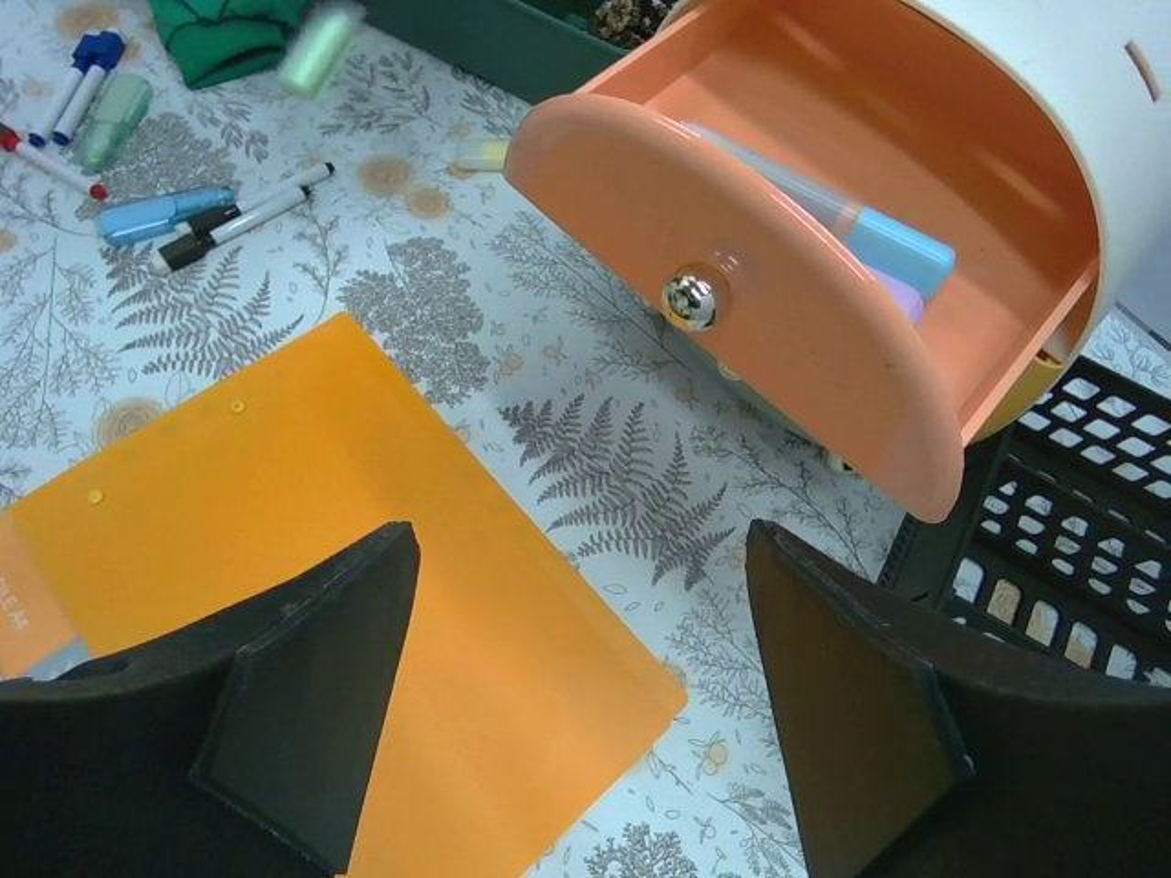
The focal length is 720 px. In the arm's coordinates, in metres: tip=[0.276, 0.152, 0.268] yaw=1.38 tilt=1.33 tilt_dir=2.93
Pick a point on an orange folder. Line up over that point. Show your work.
Orange folder: at (531, 699)
Where the gripper would land: (542, 696)
Gap right in the picture: about -0.005 m
Gap up in the picture: about -0.002 m
Picture right, in the arm's axes = (cos(yaw), sin(yaw)) = (cos(1.38), sin(1.38)) = (0.190, 0.982)
Picture up, in the arm's axes = (-sin(yaw), cos(yaw)) = (-0.982, 0.190)
Move = gap right * picture right + gap up * picture up = -0.005 * (0.190, 0.982) + (-0.002) * (-0.982, 0.190) = (0.001, -0.005) m
Goal = tip + move = (0.276, 0.152) + (0.001, -0.005) = (0.277, 0.147) m
Length of the move = sqrt(0.001^2 + (-0.005)^2) = 0.005 m
Lined up before the move (within 0.02 m)? 0.005 < 0.02, so yes
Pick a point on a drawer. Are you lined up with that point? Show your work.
Drawer: at (868, 96)
Where the gripper would land: (542, 696)
Gap right in the picture: about 0.131 m
Gap up in the picture: about 0.229 m
Picture right, in the arm's axes = (cos(yaw), sin(yaw)) = (cos(1.38), sin(1.38)) = (0.190, 0.982)
Picture up, in the arm's axes = (-sin(yaw), cos(yaw)) = (-0.982, 0.190)
Move = gap right * picture right + gap up * picture up = 0.131 * (0.190, 0.982) + 0.229 * (-0.982, 0.190) = (-0.200, 0.172) m
Goal = tip + move = (0.276, 0.152) + (-0.200, 0.172) = (0.076, 0.324) m
Length of the move = sqrt((-0.200)^2 + 0.172^2) = 0.264 m
Lined up (within 0.02 m)? 0.264 >= 0.02, so no
